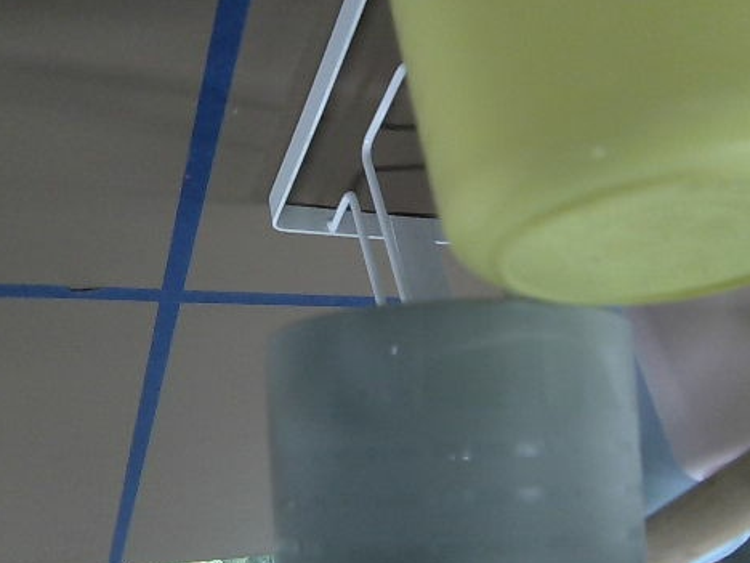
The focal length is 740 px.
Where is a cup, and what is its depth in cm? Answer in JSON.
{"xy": [457, 454], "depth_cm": 10.6}
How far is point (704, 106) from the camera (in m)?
0.08
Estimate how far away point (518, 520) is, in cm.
10.7
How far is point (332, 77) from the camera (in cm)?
25.2
